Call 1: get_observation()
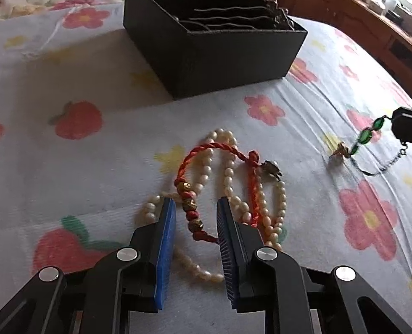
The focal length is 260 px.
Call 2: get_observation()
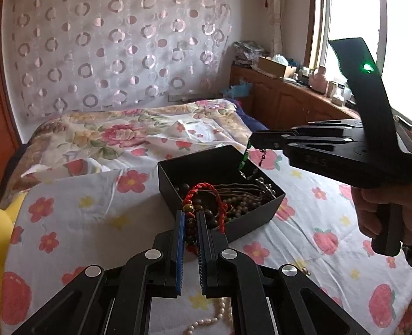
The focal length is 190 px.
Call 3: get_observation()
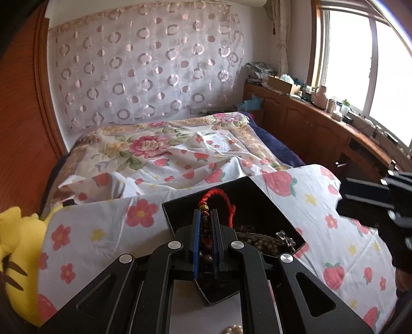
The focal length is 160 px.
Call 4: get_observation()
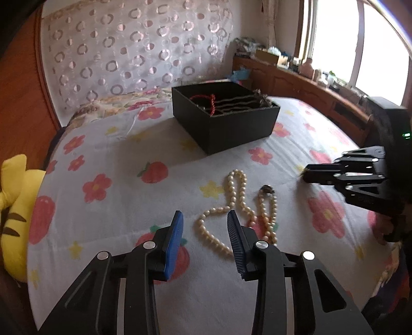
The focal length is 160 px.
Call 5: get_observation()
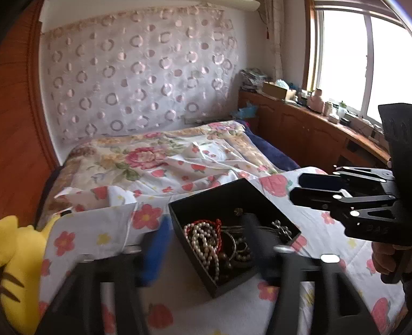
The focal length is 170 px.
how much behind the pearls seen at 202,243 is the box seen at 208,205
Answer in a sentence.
In this image, the box seen at 208,205 is behind the pearls seen at 202,243 by roughly 4.6 centimeters.
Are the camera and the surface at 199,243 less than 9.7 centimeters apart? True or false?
false
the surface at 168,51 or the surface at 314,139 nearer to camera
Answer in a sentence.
Between the surface at 168,51 and the surface at 314,139, the one more in the foreground is the surface at 314,139.
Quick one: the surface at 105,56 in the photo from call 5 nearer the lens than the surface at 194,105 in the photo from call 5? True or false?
true
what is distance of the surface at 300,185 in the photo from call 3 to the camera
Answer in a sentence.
The picture puts the surface at 300,185 in the photo from call 3 at a depth of 29.7 centimeters.
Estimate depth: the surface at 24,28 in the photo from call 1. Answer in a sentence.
The distance between the lens and the surface at 24,28 in the photo from call 1 is 20.3 centimeters.
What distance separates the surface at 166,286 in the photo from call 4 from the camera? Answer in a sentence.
The picture puts the surface at 166,286 in the photo from call 4 at a depth of 10.2 centimeters.
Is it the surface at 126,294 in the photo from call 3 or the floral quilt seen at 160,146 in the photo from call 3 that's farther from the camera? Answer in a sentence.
From the camera's viewpoint, the farther of the surface at 126,294 in the photo from call 3 and the floral quilt seen at 160,146 in the photo from call 3 is the floral quilt seen at 160,146 in the photo from call 3.
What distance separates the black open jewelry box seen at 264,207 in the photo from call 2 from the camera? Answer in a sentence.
The camera sees the black open jewelry box seen at 264,207 in the photo from call 2 at a depth of 22.2 centimeters.
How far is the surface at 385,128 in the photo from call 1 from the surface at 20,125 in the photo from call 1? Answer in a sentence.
distance from the surface at 385,128 in the photo from call 1 to the surface at 20,125 in the photo from call 1 is roughly 34.7 centimeters
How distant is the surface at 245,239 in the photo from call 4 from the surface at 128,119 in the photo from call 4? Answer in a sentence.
The Euclidean distance from the surface at 128,119 in the photo from call 4 to the surface at 245,239 in the photo from call 4 measures 29.1 centimeters.
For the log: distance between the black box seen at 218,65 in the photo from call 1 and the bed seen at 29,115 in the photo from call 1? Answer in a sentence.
The direct distance between the black box seen at 218,65 in the photo from call 1 and the bed seen at 29,115 in the photo from call 1 works out to 14.1 centimeters.
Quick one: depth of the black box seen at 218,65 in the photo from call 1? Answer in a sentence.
The black box seen at 218,65 in the photo from call 1 appears at a camera distance of 17.7 centimeters.
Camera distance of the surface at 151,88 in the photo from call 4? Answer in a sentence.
Seen from the camera, the surface at 151,88 in the photo from call 4 lies at a depth of 168.5 centimeters.
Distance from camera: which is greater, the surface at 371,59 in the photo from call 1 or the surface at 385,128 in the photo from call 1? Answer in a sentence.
Of the surface at 371,59 in the photo from call 1 and the surface at 385,128 in the photo from call 1, the one with the larger depth is the surface at 371,59 in the photo from call 1.
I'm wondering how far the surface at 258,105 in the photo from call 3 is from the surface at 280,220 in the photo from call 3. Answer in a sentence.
Taking depth into account, the surface at 280,220 in the photo from call 3 and the surface at 258,105 in the photo from call 3 are 177.1 centimeters apart.
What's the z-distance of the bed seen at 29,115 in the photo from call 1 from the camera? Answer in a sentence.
The depth of the bed seen at 29,115 in the photo from call 1 is 14.7 centimeters.
